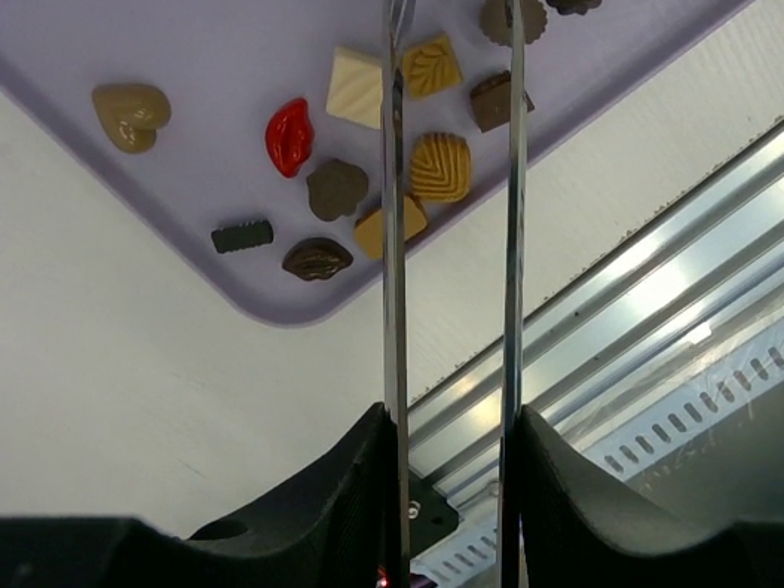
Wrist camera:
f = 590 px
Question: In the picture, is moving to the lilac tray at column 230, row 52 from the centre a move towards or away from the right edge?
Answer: Away from.

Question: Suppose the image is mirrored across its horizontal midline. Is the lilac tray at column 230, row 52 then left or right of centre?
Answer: Left.

